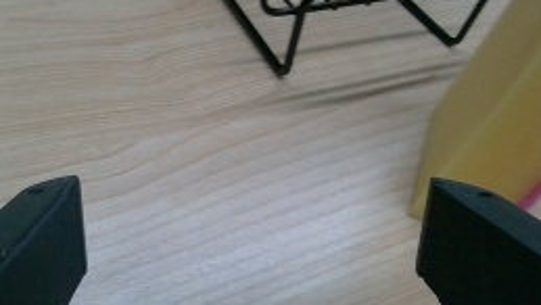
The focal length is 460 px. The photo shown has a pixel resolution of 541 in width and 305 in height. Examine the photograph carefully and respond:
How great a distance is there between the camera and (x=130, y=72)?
0.20 m

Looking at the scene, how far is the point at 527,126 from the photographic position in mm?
140

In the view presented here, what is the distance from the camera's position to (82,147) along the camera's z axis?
0.549 feet

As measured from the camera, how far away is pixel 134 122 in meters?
0.18

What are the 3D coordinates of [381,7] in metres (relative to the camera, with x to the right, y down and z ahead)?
(0.063, -0.084, 0.279)

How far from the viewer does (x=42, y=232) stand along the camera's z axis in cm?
7.4

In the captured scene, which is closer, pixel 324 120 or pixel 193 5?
pixel 324 120

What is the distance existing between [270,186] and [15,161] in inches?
3.77

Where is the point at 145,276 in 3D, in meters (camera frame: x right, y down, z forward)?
(-0.040, 0.040, 0.139)

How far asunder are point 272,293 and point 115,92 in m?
0.11

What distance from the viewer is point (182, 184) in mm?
166

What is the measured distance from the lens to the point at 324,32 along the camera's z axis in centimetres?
25.1

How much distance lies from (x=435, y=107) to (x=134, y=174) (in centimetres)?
14.4

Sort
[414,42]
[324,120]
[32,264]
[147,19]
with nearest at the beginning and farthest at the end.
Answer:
[32,264] → [324,120] → [147,19] → [414,42]

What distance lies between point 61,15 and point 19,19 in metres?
0.02

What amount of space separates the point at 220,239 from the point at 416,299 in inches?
2.71

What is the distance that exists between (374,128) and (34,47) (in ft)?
0.52

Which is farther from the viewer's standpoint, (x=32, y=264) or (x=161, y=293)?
(x=161, y=293)

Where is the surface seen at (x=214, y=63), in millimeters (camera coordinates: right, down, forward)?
(-27, -42, 215)

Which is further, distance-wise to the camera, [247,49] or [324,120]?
[247,49]

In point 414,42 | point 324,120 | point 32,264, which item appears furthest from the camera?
point 414,42

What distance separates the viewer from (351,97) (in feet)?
0.72

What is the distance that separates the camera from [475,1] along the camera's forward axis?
0.30 metres
